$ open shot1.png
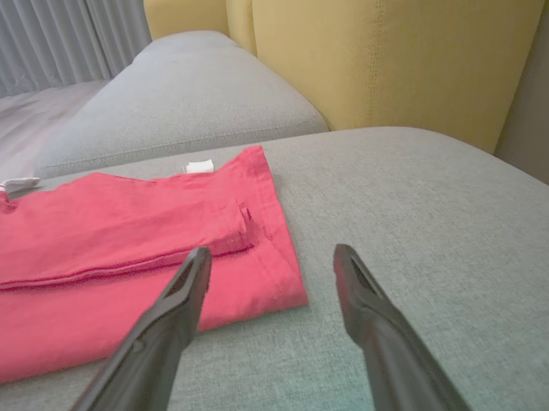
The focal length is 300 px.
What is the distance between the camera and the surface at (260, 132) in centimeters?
54.8 cm.
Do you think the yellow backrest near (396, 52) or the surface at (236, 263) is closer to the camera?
The surface at (236, 263).
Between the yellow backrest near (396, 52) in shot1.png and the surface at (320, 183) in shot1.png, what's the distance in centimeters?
31.9 cm.
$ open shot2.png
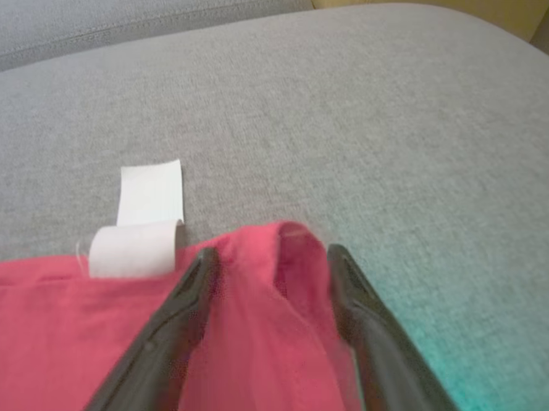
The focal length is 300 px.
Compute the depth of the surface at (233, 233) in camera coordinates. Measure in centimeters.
10.9 cm.
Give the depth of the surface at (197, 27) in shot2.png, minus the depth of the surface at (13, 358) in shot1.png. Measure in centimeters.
24.5 cm.
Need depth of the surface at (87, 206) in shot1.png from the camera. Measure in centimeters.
24.4 cm.
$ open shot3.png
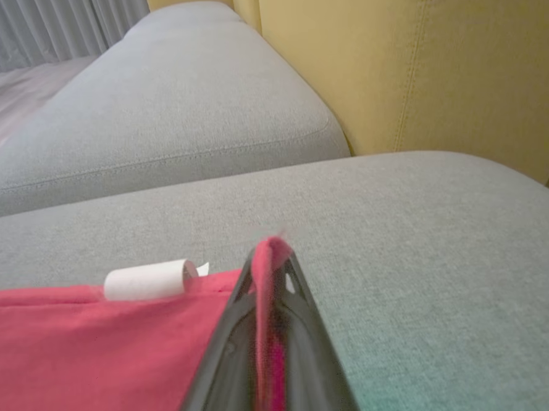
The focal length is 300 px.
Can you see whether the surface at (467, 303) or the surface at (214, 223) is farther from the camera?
The surface at (214, 223).
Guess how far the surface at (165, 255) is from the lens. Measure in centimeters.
18.9 cm.
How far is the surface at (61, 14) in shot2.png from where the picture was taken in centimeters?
36.3 cm.
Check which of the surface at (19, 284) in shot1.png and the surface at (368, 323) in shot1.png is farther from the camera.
The surface at (19, 284) in shot1.png.
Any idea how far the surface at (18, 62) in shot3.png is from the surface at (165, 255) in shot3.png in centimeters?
388.3 cm.
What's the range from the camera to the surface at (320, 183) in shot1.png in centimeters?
27.3 cm.
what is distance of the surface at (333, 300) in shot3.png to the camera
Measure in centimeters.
15.4 cm.
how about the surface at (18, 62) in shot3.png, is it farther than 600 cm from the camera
Nope.
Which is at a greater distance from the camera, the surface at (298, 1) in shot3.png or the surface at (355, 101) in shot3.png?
The surface at (298, 1) in shot3.png.
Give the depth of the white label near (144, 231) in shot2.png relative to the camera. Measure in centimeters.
10.3 cm.
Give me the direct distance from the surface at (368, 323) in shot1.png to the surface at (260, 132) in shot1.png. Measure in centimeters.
50.1 cm.
